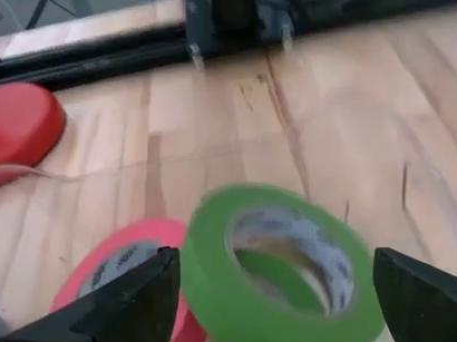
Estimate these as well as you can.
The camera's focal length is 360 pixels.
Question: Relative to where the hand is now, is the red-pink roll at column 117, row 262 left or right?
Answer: left

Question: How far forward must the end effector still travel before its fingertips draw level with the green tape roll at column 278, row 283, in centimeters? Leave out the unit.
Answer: 10.0

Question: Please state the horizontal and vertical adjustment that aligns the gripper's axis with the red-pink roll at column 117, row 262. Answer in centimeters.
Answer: left by 10.1, then down by 6.7

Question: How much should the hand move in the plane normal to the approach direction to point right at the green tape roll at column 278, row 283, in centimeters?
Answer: right by 0.8, then down by 6.9

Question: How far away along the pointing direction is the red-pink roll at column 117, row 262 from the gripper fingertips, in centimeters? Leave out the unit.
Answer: 12.3

